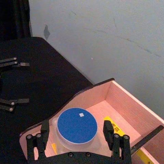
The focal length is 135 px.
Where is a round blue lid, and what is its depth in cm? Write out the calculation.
Location: (76, 126)
Edges: (58, 119), (96, 132)
Apparent size = sqrt((96 - 58)**2 + (132 - 119)**2) = 40 px
Actual size ~ 4.6 cm
Depth = focal length * actual size / apparent size = 135 * 4.6 / 40 = 15.5 cm
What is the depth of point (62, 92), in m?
0.418
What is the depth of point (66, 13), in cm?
46.6
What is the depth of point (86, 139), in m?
0.157
